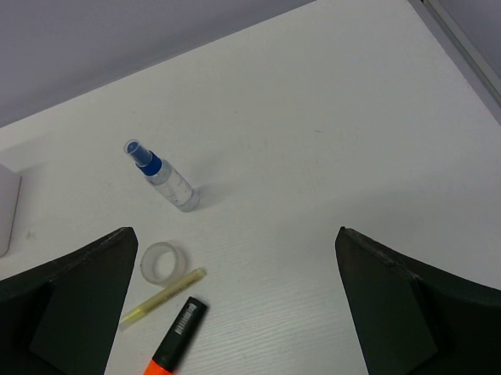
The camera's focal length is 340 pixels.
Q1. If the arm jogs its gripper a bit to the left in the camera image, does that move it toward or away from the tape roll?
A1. toward

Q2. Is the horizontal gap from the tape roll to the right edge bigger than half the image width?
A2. yes

